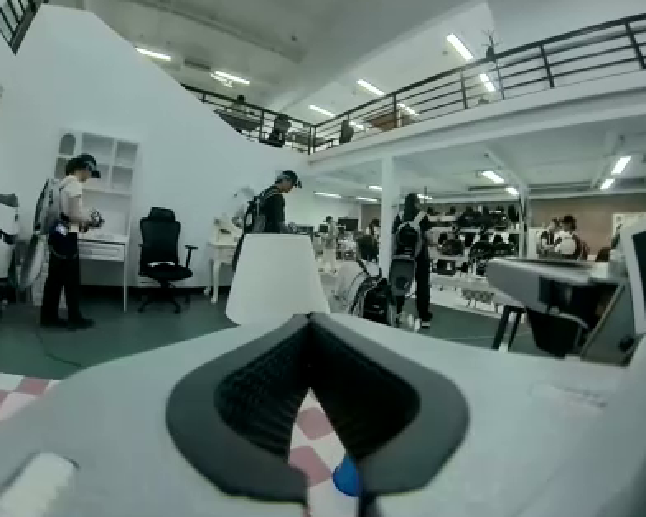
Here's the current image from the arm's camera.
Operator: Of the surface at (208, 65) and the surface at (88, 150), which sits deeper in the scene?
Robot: The surface at (208, 65) is the more distant one.
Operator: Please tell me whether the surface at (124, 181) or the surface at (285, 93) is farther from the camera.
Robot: The surface at (285, 93), it's more distant.
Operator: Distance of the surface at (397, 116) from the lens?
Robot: I'd estimate 4.31 m.
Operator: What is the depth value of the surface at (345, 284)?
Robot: Around 2.09 m.
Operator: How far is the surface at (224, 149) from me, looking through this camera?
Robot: It's 3.19 m away.
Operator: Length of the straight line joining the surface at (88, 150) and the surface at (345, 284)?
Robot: It's about 3.13 m.
